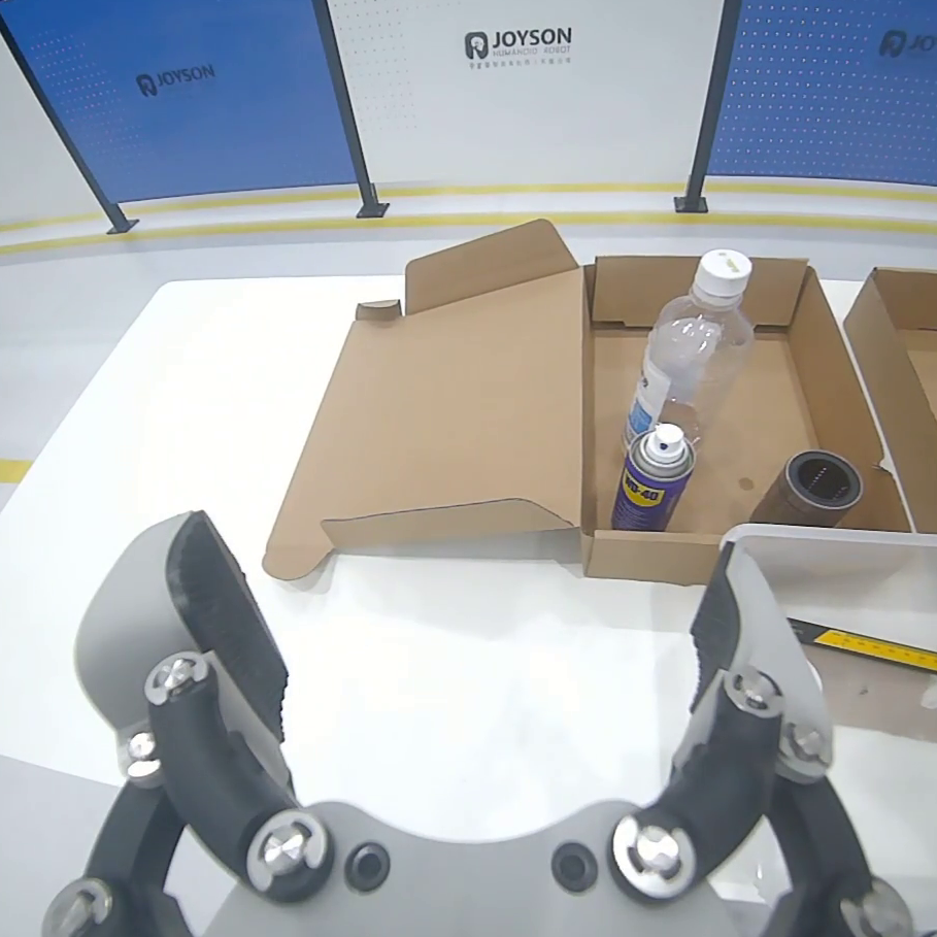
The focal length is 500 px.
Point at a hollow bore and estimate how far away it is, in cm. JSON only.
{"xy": [811, 489], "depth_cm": 35.2}
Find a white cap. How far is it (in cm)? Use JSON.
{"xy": [724, 276], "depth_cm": 28.0}
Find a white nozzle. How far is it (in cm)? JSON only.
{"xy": [668, 439], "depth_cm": 30.9}
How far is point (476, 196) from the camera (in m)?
2.26
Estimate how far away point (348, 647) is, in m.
0.38
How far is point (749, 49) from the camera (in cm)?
164.8
